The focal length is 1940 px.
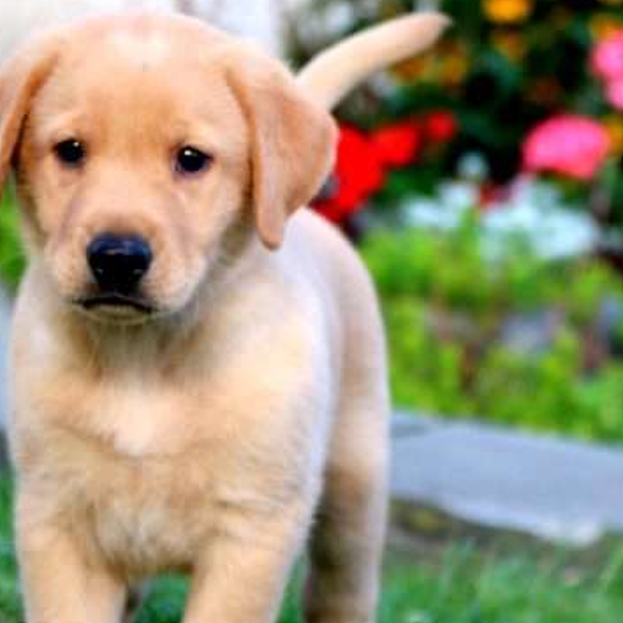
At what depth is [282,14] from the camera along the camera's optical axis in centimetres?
821

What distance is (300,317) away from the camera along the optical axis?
2.55 meters

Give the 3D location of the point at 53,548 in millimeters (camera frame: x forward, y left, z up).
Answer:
(2517, 335, -308)

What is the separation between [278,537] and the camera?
2497 mm

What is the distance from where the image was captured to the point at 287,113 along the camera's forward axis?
249cm

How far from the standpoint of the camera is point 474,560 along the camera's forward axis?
13.8 ft

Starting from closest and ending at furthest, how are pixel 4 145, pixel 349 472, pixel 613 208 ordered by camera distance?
pixel 4 145 → pixel 349 472 → pixel 613 208

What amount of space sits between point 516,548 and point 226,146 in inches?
78.9

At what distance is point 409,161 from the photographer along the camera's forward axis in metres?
7.38

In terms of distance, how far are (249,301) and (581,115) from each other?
5.14 m

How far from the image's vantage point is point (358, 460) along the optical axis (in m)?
2.88

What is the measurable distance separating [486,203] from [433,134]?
46 cm

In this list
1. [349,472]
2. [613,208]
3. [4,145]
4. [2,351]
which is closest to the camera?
[4,145]

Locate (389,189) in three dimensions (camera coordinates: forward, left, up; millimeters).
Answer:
(7284, -292, 457)

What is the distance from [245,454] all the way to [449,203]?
4.45 metres

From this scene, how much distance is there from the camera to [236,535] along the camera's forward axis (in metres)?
2.49

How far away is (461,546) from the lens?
161 inches

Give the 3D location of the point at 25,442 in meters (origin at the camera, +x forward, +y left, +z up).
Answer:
(2.52, 0.37, -0.17)

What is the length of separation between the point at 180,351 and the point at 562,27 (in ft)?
17.6

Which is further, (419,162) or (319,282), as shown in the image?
(419,162)

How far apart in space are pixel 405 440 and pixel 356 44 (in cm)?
187

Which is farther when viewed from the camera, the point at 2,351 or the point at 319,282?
the point at 2,351

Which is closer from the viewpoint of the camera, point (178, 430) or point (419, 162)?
point (178, 430)
